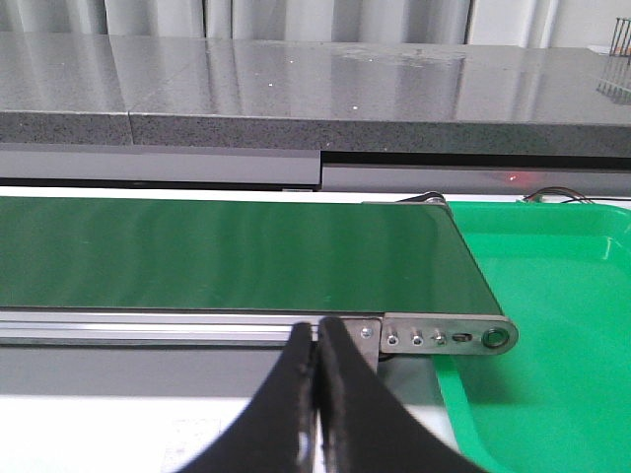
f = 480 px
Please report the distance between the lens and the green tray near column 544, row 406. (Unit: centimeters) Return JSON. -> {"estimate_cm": 31.8}
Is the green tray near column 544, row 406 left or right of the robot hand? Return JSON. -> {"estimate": "right"}
